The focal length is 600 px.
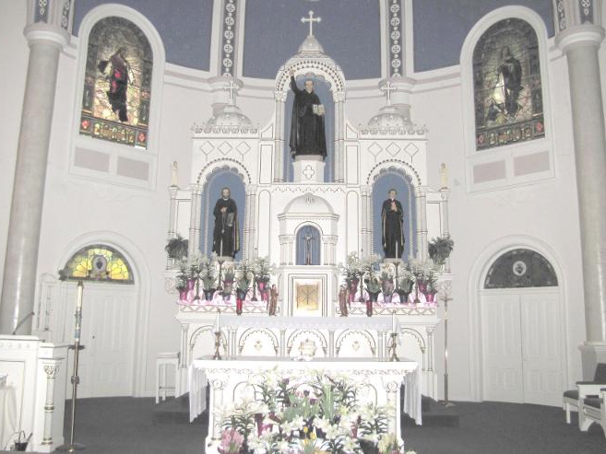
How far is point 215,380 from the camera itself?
23.0 feet

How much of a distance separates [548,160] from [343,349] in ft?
18.3

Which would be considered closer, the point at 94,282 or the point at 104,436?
the point at 104,436

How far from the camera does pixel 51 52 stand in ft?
37.3

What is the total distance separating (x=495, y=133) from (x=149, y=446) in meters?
9.60

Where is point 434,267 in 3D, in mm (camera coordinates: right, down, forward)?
(2589, 796, 11689)

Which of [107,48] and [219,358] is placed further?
[107,48]

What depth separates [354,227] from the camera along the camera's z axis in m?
12.2

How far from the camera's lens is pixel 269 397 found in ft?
11.0

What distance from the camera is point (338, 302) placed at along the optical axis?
11.4m

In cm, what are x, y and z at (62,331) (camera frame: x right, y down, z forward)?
(-467, 202, 1157)

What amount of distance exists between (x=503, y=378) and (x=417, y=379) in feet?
14.3

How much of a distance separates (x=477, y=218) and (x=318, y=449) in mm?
10625

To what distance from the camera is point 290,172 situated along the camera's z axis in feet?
44.9

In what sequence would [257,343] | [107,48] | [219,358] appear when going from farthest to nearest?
[107,48], [257,343], [219,358]

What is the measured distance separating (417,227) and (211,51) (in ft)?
21.6

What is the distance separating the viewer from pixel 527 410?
10.7 m

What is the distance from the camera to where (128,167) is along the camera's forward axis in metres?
12.8

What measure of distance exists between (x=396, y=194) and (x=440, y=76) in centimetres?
302

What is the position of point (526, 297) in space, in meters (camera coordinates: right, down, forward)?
(4.49, 1.43, 11.97)

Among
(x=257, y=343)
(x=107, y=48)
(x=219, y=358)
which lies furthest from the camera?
(x=107, y=48)

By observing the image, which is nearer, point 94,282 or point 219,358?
point 219,358

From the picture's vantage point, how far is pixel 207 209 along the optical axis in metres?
13.3
